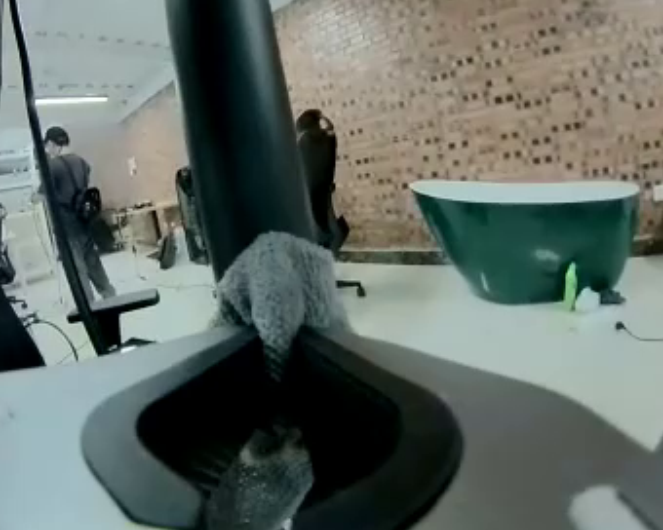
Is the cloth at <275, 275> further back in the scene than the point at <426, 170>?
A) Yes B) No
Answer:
B
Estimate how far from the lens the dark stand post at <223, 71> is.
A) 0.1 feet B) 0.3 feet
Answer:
B
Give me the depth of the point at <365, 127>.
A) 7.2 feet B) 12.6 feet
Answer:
A
